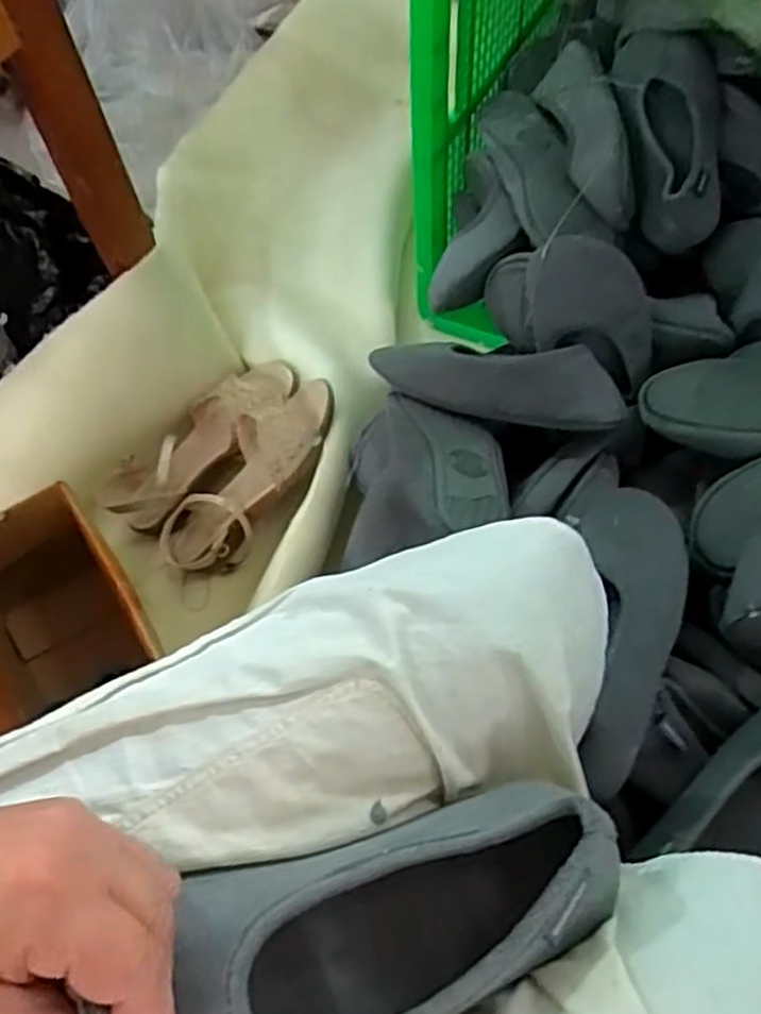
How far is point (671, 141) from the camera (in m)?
0.745
